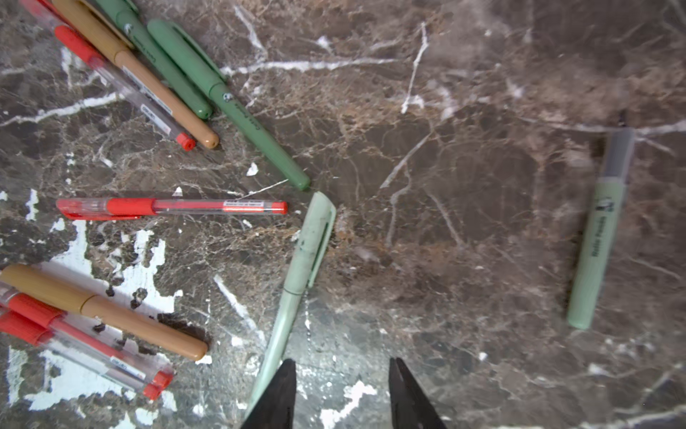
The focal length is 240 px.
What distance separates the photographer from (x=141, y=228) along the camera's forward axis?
0.16 meters

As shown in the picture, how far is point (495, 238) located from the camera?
149mm

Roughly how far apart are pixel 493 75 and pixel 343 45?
0.317 ft

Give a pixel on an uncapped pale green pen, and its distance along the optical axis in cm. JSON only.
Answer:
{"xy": [601, 230], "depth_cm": 13.6}

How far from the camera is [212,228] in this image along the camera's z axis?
0.16m

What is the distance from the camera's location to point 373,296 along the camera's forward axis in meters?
0.15

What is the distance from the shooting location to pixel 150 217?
0.16 metres

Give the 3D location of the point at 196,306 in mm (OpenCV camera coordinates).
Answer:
(-94, 56, 159)

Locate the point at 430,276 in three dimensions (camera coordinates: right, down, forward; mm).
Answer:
(56, 36, 151)

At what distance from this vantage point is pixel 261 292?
0.16m

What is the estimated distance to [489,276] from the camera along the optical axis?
0.15 m

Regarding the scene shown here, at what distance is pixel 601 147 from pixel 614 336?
0.11 meters

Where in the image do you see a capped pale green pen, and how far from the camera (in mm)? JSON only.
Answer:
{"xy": [297, 293], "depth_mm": 146}

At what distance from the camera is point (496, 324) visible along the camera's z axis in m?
0.15

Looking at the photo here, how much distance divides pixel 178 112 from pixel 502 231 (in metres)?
0.21

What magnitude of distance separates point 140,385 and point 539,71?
0.31 m
